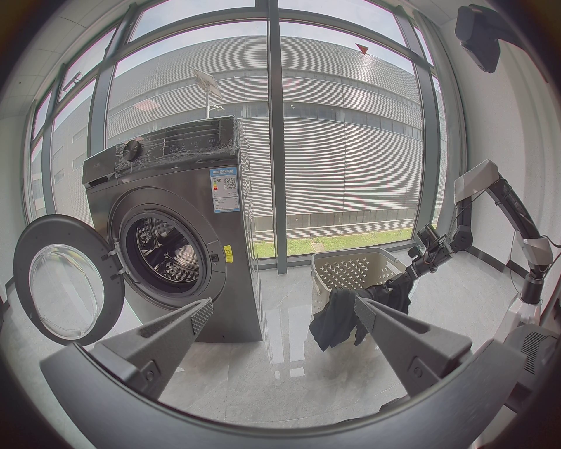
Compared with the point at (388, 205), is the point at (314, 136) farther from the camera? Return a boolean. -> False
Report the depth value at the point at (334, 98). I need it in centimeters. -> Looking through the camera, the point at (334, 98) is about 86.3 centimeters away.
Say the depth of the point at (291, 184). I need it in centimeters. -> The point at (291, 184) sits 104.5 centimeters from the camera.
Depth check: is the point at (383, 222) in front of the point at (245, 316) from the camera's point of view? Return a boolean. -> False
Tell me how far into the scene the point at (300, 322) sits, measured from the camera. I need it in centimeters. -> In this image, the depth of the point at (300, 322) is roughly 68.9 centimeters.
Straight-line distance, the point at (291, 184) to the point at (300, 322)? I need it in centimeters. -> Measured in 3D, the distance from the point at (291, 184) to the point at (300, 322) is 85.5 centimeters.
